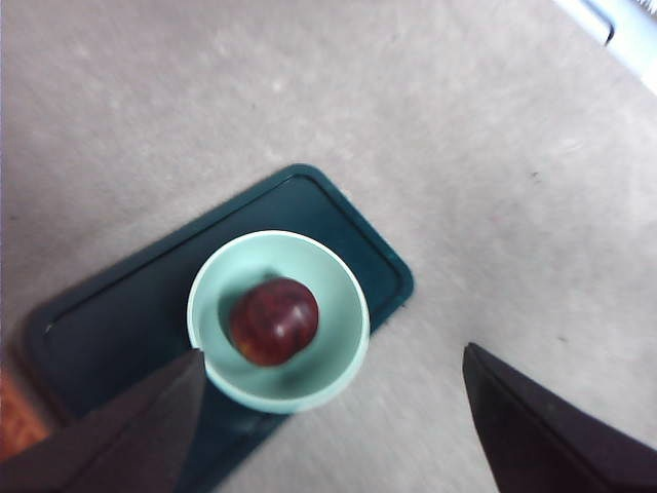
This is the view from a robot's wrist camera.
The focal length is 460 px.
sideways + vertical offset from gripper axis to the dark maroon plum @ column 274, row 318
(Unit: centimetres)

It's 4.2 centimetres to the left and 8.3 centimetres down in the gripper's frame.

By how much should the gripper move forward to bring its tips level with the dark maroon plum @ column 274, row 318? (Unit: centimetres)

Roughly 17.0 centimetres.

